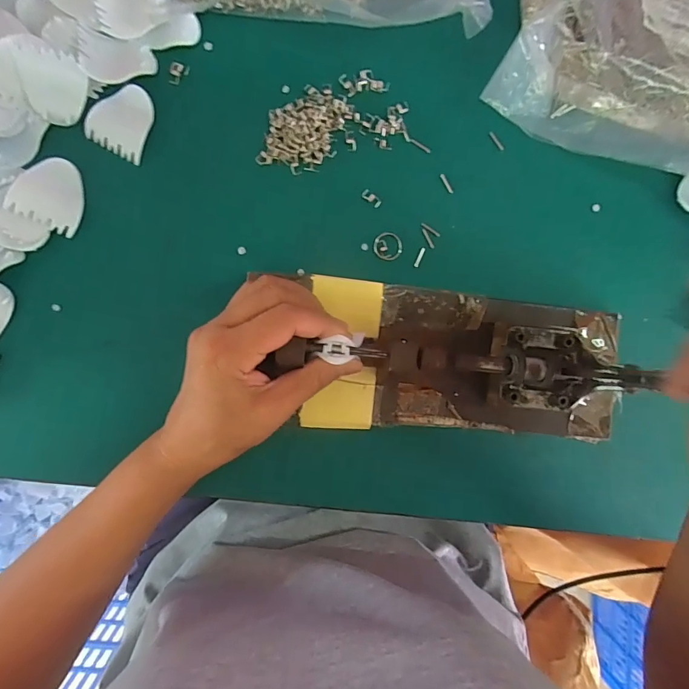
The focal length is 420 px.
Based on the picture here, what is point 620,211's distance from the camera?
331mm

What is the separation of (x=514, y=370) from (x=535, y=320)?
0.260ft

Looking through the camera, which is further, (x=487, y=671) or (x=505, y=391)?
(x=505, y=391)

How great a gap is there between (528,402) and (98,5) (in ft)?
1.291

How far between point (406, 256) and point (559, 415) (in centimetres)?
16.8

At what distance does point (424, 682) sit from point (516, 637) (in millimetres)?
236

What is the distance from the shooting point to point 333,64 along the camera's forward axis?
12.36 inches

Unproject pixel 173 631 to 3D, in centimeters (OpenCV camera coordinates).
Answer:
(-8.8, 14.8, 21.9)

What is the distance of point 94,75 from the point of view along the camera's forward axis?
0.285 m

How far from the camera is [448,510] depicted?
0.396 meters

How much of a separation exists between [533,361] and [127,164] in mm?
308

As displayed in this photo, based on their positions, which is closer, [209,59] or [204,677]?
[204,677]

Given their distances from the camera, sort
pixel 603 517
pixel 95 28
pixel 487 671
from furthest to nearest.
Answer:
pixel 603 517 → pixel 95 28 → pixel 487 671

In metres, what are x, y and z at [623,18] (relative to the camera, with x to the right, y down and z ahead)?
(0.214, -0.249, 0.325)

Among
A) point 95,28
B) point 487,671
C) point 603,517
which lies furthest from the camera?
point 603,517

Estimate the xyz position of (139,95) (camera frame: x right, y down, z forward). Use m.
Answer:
(-0.143, -0.174, 0.296)

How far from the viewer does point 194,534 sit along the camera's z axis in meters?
0.383

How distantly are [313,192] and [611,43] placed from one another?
257mm

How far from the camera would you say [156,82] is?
300mm

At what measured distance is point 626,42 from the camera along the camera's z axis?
12.83 inches

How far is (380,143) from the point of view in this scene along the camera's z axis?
316mm

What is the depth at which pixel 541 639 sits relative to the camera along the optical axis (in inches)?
20.94
